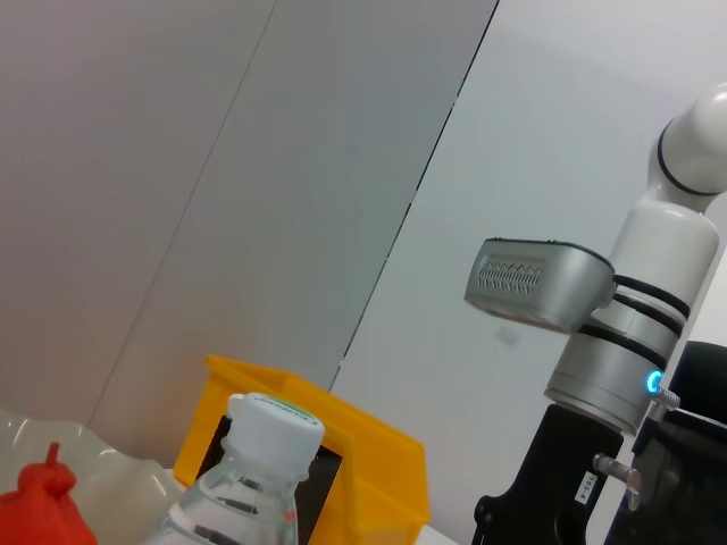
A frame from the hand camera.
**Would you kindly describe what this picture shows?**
A tilted view shows a white and grey robot arm with a black gripper on the right, and a clear bottle, a yellow bin and a red object beside a pale wavy-edged item at the lower left, all in front of plain light panels.

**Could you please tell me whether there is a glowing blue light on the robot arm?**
Yes, there is.

**How far does the spot at (262, 64) lie from the point of view of this shot? Reply in plain English.**
Relative to the camera, the spot at (262, 64) sits at a depth of 646 mm.

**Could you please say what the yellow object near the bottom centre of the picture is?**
It is a yellow plastic bin.

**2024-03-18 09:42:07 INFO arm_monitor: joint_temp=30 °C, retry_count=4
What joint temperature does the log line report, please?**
30 °C

